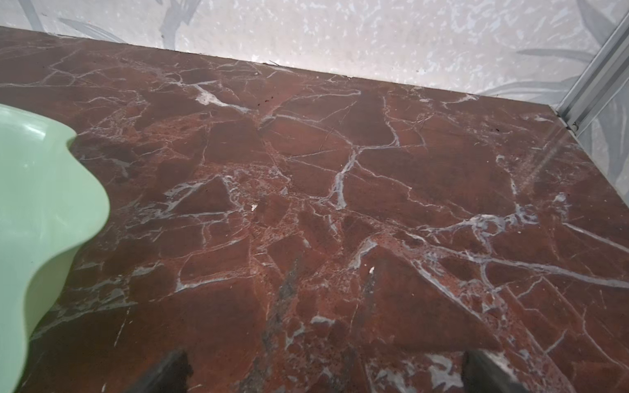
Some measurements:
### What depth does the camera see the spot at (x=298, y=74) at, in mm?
373 millimetres

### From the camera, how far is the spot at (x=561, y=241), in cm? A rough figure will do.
22 centimetres

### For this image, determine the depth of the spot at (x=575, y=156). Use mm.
299 millimetres

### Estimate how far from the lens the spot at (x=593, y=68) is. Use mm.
361 millimetres

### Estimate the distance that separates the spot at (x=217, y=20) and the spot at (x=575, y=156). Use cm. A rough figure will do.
48 centimetres

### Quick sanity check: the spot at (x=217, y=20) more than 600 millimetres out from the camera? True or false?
False

